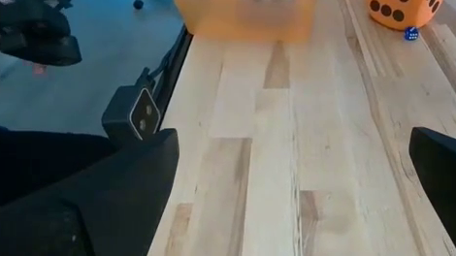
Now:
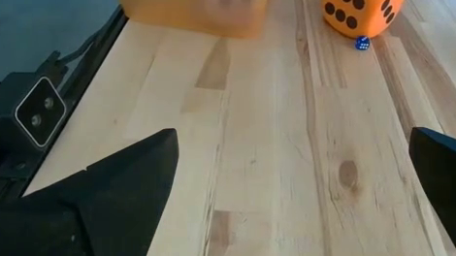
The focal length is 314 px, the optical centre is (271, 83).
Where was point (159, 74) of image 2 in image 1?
[229, 80]
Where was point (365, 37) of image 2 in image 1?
[413, 27]
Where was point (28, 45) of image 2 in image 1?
[87, 78]
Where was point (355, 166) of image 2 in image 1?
hidden
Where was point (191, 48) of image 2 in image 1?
[253, 56]
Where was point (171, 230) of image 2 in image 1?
[265, 209]
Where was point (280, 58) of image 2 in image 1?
[335, 56]
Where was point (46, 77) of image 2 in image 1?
[145, 88]
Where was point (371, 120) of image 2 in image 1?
[431, 103]
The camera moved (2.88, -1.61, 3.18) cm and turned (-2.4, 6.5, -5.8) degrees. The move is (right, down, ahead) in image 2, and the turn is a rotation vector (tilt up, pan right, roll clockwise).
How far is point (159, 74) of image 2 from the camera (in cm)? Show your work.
In image 1: (229, 80)
Lens distortion: small
Corrected for the turn = (229, 80) rotated by (2.4, -6.5, 5.8) degrees = (193, 60)
Parallax in x = 193 − 159 = 34 px
Pixels from centre = 193 − 271 = -78 px
Depth = (focal length × move right − pixels from centre × move ahead) ÷ parallax = (314 × 2.88 − (-78) × 3.18) ÷ 34 = (904.32 − (-248.04)) ÷ 34 = 1152.36 ÷ 34 = 33.9 cm
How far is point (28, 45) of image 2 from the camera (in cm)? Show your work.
In image 1: (87, 78)
Lens distortion: small
Corrected for the turn = (87, 78) rotated by (2.4, -6.5, 5.8) degrees = (37, 42)
Parallax in x = 37 − 28 = 9 px, too small to triangulate
Depth by eye ≈ 151.0 cm
